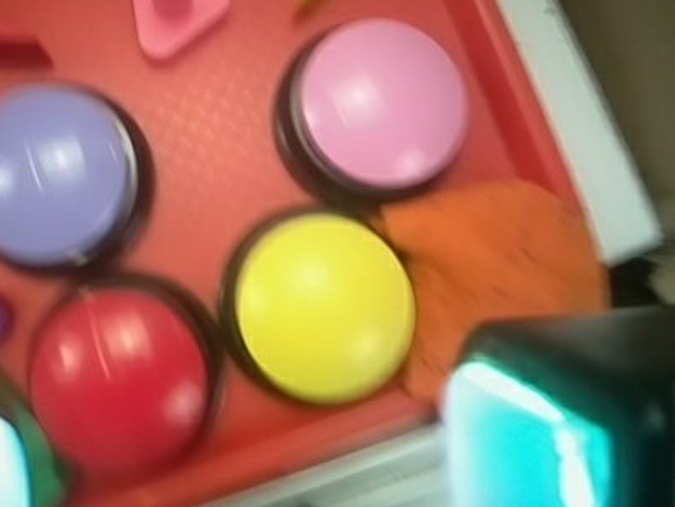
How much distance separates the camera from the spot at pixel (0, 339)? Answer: Close to 26.8 centimetres.
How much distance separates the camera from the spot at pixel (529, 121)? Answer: Close to 30.3 centimetres.
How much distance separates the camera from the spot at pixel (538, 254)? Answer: Close to 29.6 centimetres.
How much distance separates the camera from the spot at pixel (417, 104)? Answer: Close to 27.3 centimetres.
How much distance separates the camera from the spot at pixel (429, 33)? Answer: Close to 31.9 centimetres.
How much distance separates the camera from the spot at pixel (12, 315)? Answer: Close to 27.2 centimetres.
